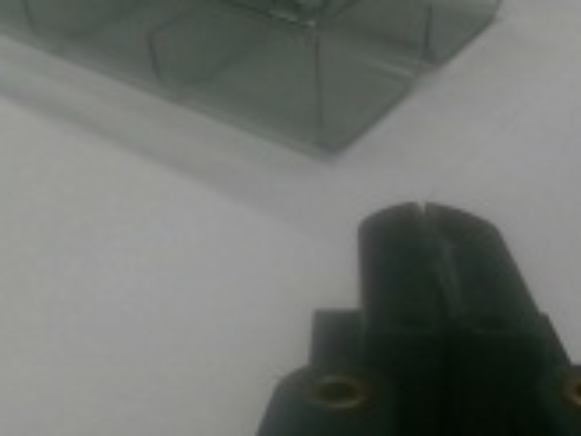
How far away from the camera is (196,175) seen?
0.724ft

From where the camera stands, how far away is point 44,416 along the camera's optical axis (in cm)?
16.0

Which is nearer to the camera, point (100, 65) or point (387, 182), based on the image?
point (387, 182)

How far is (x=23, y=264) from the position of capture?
7.73 inches

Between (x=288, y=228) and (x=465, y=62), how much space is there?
0.10 metres

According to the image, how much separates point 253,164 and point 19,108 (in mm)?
83

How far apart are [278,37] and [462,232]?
4.46 inches

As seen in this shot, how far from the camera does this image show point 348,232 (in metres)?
0.20

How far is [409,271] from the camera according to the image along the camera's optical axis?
0.09 metres

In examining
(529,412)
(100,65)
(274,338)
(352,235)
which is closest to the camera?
(529,412)

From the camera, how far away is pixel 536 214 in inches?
7.84

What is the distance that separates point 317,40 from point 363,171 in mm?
40

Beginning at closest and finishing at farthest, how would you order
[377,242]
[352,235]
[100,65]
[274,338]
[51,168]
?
[377,242], [274,338], [352,235], [51,168], [100,65]

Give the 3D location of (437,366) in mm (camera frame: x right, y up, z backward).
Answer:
(16, -16, -79)

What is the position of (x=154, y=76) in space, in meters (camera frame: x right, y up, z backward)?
(-0.042, 0.044, -0.247)

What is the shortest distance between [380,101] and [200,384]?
0.360 feet

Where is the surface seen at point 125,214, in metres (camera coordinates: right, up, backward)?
(-0.043, 0.001, -0.210)

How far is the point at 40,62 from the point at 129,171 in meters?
0.08

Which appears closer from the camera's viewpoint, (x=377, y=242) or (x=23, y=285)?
(x=377, y=242)

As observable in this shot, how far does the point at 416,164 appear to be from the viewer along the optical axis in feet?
0.72

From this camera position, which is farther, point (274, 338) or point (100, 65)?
point (100, 65)

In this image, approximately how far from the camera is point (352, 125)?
0.743ft

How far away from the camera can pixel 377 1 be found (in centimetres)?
21.1
